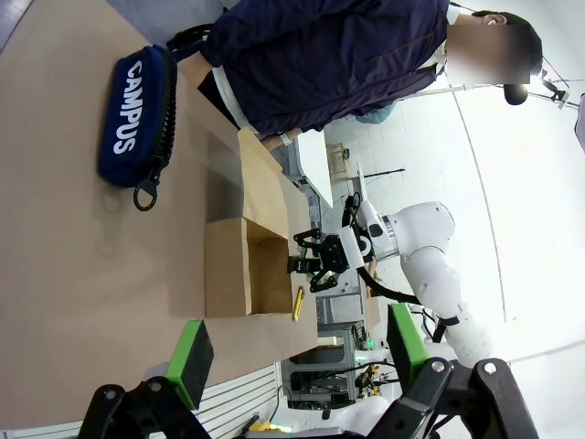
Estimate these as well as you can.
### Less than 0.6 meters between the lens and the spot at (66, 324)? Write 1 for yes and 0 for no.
1

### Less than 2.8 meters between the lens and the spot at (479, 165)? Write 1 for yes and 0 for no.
0

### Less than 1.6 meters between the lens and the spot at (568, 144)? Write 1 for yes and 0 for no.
0

